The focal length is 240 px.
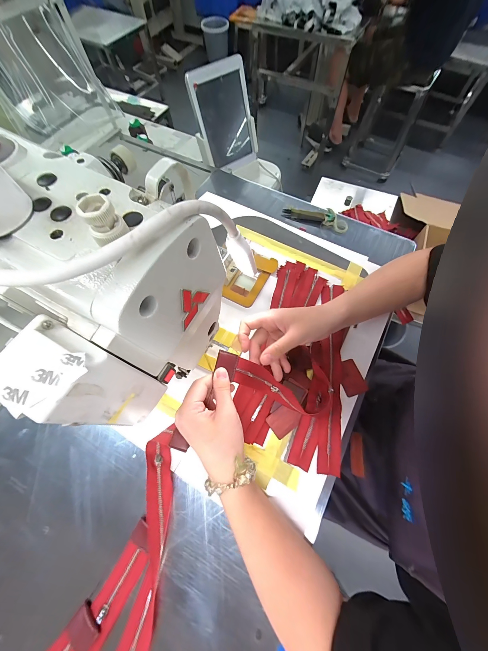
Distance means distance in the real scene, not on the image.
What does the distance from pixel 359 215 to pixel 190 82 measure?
0.564 m

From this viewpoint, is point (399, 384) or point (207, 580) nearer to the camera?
point (207, 580)

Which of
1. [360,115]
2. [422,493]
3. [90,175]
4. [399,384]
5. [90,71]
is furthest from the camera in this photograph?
[360,115]

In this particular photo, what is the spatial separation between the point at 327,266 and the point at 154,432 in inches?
15.68

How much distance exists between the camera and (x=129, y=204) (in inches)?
6.05

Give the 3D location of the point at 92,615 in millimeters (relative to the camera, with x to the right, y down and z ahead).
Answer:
(-166, 318, 267)

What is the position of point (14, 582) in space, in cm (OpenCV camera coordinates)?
(-26.5, 29.6, 28.0)

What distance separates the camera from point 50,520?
30.5 cm

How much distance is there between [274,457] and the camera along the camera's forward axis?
1.079ft

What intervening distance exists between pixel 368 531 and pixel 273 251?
1.718ft

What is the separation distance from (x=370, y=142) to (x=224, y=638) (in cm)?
276.3

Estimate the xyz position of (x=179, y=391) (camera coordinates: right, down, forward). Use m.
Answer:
(-0.096, 0.099, 0.363)

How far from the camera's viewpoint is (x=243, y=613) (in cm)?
27.0

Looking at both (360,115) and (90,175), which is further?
(360,115)

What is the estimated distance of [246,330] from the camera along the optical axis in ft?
1.045

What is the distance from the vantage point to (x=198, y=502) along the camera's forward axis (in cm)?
31.2

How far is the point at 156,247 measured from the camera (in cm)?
14.1

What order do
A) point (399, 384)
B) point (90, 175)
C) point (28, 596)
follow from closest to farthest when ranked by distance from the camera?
1. point (90, 175)
2. point (28, 596)
3. point (399, 384)

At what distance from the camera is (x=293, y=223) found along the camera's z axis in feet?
1.636

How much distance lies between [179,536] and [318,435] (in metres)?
0.213

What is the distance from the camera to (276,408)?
34.5 cm

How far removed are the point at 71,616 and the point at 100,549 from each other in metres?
0.059
